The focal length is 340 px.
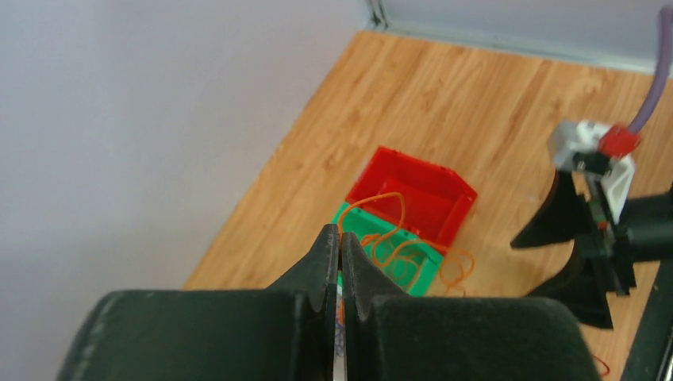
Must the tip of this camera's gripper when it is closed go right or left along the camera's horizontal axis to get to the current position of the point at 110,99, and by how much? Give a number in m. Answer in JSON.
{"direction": "left", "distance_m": 0.333}

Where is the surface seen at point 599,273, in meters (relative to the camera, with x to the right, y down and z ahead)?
(0.199, 0.061, 0.262)

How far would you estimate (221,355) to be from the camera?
31mm

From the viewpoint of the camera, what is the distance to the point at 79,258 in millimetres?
531

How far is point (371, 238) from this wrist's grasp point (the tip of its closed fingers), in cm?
45.0

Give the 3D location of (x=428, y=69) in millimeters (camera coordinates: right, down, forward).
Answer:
(189, -272, 746)

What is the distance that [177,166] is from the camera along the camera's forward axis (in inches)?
24.04

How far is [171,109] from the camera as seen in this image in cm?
56.5

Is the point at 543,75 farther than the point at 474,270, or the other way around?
the point at 543,75

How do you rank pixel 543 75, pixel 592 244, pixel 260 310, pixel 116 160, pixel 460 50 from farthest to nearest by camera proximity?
1. pixel 460 50
2. pixel 543 75
3. pixel 116 160
4. pixel 592 244
5. pixel 260 310

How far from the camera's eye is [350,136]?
0.738 m

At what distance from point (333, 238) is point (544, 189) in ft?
1.781

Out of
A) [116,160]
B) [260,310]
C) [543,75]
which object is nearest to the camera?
[260,310]

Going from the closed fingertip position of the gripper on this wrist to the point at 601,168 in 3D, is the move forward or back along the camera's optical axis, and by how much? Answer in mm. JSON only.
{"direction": "forward", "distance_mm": 108}

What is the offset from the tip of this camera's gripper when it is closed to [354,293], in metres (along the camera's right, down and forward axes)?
(0.003, 0.005, -0.070)

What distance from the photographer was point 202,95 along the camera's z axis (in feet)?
1.974

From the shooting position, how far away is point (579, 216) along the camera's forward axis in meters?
0.351

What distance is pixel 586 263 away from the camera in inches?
10.24

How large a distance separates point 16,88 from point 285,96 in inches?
17.73

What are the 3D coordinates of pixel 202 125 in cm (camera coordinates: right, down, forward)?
(-25.5, -12.4, 62.3)

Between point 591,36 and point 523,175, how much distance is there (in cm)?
33.7

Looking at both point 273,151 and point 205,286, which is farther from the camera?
point 273,151

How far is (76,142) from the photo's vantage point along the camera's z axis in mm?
473

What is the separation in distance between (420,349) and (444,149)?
0.652 meters

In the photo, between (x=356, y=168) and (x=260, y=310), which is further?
(x=356, y=168)

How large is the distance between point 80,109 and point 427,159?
21.88 inches

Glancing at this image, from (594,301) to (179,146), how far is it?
0.616 metres
